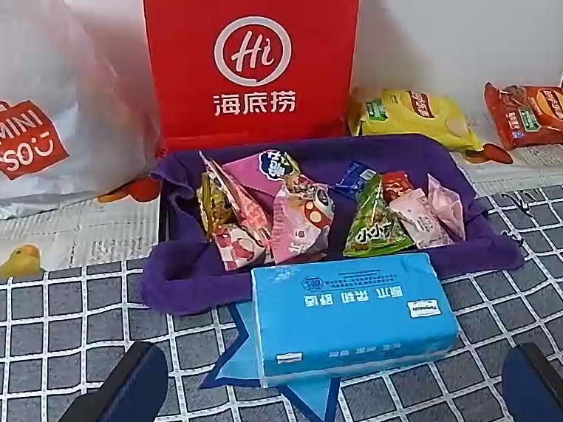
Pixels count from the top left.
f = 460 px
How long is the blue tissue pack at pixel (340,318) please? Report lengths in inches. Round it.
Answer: 6 inches
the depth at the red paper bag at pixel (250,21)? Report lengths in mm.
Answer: 437 millimetres
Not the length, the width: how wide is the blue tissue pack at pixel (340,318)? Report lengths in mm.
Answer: 93 millimetres
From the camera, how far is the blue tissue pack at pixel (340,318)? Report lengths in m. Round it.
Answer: 0.34 metres
